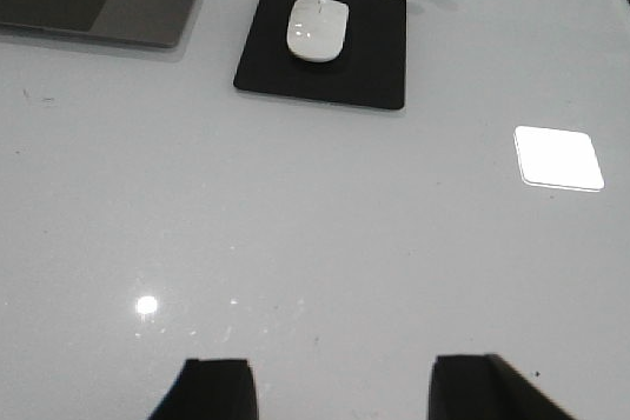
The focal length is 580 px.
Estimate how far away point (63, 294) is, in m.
0.394
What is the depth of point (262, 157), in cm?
49.3
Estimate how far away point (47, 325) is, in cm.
38.0
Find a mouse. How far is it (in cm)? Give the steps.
Location: (316, 28)
Opposite edges: (289, 24), (344, 35)
Size in the image = √((344 − 289)² + (35 − 24)²) = 56 px
True size ≈ 5.6 cm
Depth = focal length × true size / size in the image = 580 × 5.6 / 56 = 58.0 cm
